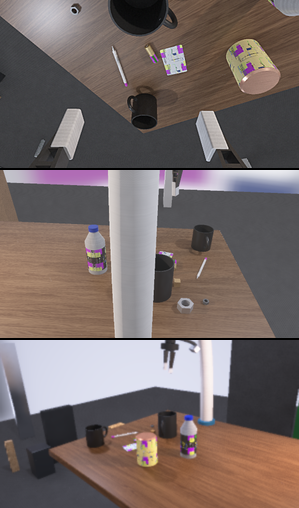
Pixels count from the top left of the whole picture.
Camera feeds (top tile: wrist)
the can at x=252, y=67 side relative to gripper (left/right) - Right
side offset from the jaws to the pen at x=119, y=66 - Left 5.9 cm
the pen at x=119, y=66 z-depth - 47.5 cm
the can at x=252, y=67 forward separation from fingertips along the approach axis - 21.2 cm
